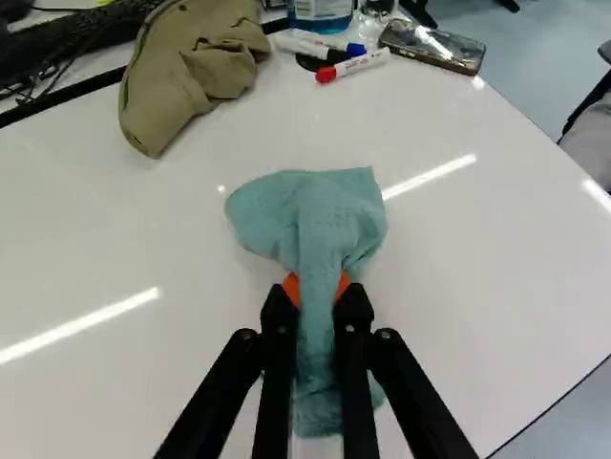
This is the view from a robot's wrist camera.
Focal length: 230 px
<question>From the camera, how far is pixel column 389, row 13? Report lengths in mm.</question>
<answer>Approx. 377 mm</answer>
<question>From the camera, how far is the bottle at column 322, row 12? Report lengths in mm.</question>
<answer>Approx. 350 mm</answer>
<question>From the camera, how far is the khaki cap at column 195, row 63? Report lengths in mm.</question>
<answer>Approx. 293 mm</answer>
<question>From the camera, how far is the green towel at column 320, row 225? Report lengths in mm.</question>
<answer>Approx. 142 mm</answer>
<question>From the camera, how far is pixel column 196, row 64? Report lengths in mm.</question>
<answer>Approx. 293 mm</answer>
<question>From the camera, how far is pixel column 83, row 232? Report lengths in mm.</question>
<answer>Approx. 247 mm</answer>
